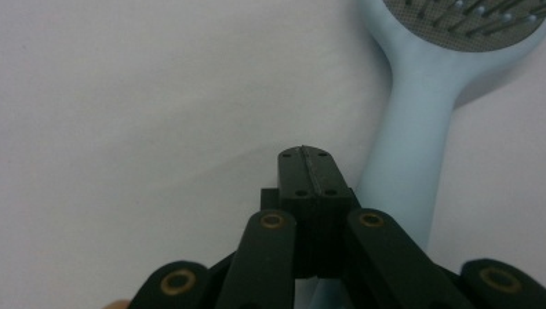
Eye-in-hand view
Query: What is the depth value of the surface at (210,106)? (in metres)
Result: 0.127 metres.
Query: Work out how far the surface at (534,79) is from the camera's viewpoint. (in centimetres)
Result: 11.8 centimetres.
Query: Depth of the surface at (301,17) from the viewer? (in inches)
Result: 5.2 inches.
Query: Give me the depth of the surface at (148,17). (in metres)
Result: 0.140 metres.
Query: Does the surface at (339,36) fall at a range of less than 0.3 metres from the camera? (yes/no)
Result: Yes.
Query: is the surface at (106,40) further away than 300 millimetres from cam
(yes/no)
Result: No.
